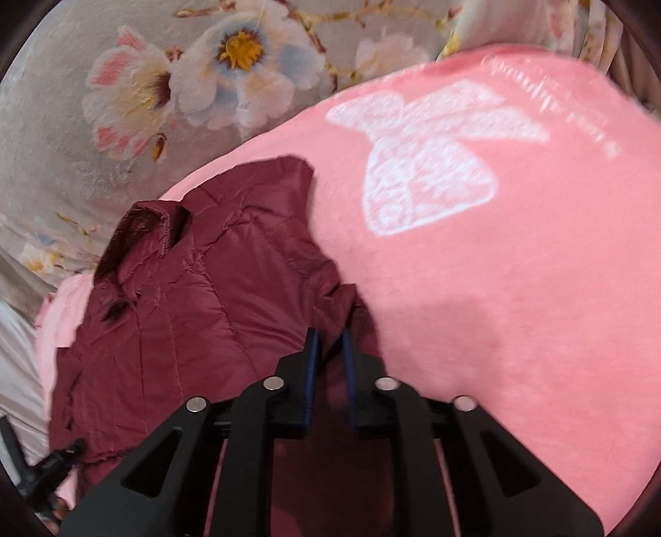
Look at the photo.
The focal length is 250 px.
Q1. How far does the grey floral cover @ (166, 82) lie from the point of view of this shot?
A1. 21.8 cm.

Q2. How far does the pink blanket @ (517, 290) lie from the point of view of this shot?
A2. 11.2 cm.

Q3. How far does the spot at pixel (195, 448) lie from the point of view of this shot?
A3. 4.7 cm.

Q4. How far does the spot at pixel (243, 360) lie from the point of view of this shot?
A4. 14.1 cm.

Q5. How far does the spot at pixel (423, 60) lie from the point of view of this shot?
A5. 28.6 cm.

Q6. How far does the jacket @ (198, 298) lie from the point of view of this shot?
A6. 17.6 cm.

